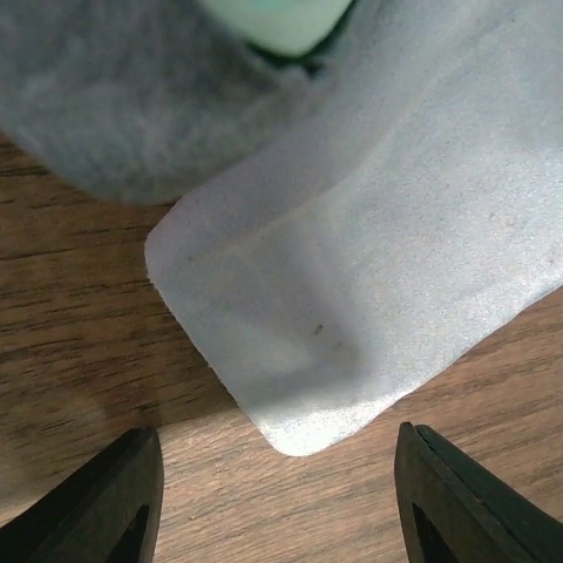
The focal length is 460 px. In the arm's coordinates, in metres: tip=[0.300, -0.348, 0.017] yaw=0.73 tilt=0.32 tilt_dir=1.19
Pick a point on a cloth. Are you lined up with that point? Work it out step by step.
Cloth: pixel (340, 264)
Spot straight below the gripper: (268, 428)
Error right in the image: about 0.016 m
Error up in the image: about 0.036 m
Image right, in the arm's axes = (cos(yaw), sin(yaw)) = (cos(0.73), sin(0.73)) = (0.745, 0.667)
Image up, in the arm's axes = (-sin(yaw), cos(yaw)) = (-0.667, 0.745)
Move = error right * image right + error up * image up = 0.016 * (0.745, 0.667) + 0.036 * (-0.667, 0.745) = (-0.012, 0.037) m
Target = tip + move = (0.300, -0.348) + (-0.012, 0.037) = (0.288, -0.311) m
Distance to move = sqrt((-0.012)^2 + 0.037^2) = 0.039 m
Lined up (within 0.02 m)? 0.039 >= 0.02, so no
